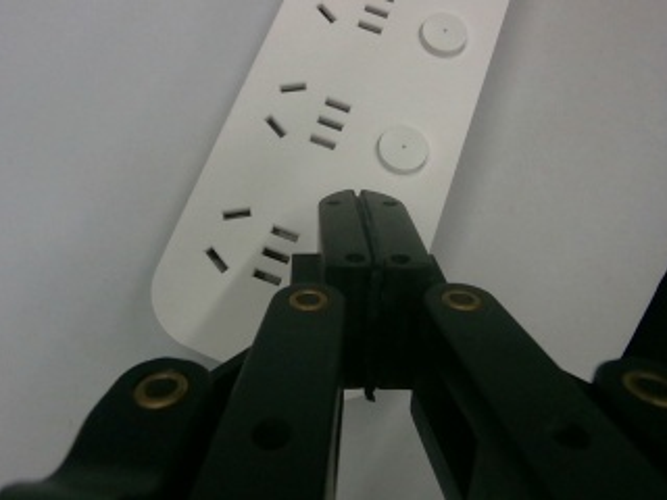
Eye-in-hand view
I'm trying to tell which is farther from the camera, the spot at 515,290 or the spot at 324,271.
The spot at 515,290
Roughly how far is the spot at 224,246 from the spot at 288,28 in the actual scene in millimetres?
~72 mm
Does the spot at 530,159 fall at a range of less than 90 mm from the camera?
Nope
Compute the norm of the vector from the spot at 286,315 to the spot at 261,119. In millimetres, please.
~79 mm
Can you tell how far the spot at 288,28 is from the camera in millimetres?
~140 mm
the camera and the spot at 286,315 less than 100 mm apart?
Yep
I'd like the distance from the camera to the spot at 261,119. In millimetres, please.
~133 mm
